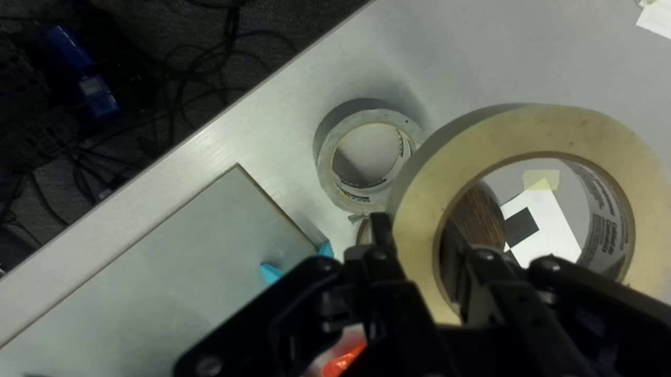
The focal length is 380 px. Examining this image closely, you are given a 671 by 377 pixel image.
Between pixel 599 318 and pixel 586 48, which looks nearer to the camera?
pixel 599 318

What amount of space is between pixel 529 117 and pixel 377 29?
23.9cm

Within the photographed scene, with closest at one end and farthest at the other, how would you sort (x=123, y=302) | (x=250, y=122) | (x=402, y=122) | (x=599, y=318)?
(x=599, y=318) → (x=402, y=122) → (x=250, y=122) → (x=123, y=302)

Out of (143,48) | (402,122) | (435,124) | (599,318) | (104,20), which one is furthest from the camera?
(143,48)

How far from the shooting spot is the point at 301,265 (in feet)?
0.397

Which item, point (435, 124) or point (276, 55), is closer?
point (435, 124)

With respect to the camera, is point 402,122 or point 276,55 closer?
point 402,122

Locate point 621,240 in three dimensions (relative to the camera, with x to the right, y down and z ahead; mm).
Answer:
(116, 21, 157)

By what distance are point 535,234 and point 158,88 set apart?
0.998m

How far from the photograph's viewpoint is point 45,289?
1.344 feet

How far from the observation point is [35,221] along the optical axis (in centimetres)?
115.3

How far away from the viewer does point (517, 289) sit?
10.0 centimetres

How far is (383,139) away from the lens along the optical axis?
39.2 centimetres

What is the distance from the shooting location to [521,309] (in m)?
0.092

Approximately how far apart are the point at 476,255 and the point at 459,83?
0.952 feet

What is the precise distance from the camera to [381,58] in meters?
0.357

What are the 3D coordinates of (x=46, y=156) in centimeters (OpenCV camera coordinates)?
(-49.7, -5.6, 65.9)

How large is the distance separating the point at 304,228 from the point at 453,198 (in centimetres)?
29.0

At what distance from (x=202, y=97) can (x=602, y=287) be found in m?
1.115

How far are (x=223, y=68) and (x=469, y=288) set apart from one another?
106.7 centimetres

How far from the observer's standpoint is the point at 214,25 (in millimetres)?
1012

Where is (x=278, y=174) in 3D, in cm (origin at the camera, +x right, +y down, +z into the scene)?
(-6.0, -1.5, 39.2)

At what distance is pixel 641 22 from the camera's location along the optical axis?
37.1cm
